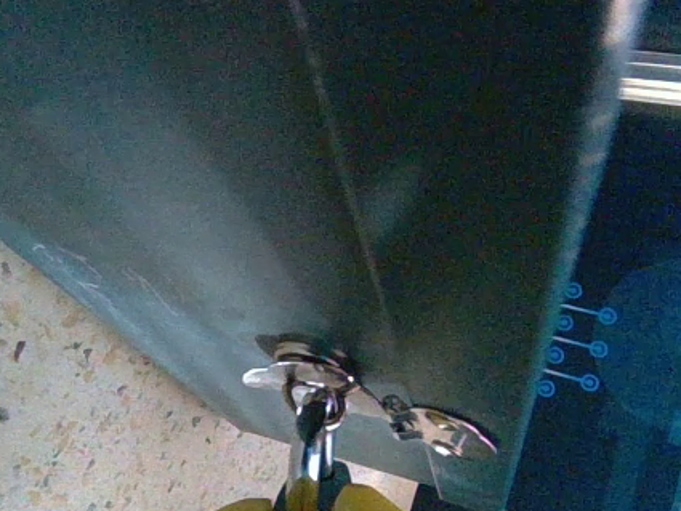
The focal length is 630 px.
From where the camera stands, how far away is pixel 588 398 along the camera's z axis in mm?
659

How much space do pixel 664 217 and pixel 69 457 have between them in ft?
2.33

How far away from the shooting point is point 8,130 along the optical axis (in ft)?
0.20

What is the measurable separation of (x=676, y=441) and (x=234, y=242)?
0.68m

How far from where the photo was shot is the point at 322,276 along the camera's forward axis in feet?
0.22

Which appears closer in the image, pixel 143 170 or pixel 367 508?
pixel 143 170

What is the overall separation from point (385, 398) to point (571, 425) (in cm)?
62.2

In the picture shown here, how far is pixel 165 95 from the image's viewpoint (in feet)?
0.16

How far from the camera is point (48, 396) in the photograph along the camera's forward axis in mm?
112

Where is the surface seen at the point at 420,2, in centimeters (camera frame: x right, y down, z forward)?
(0.5, -1.4, 3.7)

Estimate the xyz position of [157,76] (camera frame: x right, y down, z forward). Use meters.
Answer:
(-0.014, -0.014, 0.048)

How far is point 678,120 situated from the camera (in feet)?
2.40

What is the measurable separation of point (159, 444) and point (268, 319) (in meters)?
0.09

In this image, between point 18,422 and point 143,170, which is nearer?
point 143,170

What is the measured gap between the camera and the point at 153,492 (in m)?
0.15

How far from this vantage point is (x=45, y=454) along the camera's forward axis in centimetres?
11.4

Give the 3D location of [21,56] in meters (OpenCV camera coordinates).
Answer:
(-0.026, -0.016, 0.050)

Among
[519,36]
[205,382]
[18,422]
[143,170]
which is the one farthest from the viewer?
[205,382]

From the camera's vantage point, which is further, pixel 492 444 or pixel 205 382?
pixel 205 382

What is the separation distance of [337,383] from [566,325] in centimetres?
64.7

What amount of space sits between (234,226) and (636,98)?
775mm

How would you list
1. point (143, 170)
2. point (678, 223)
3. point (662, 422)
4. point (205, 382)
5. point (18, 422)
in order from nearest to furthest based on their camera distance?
point (143, 170) < point (18, 422) < point (205, 382) < point (662, 422) < point (678, 223)

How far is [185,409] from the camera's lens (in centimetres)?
16.0
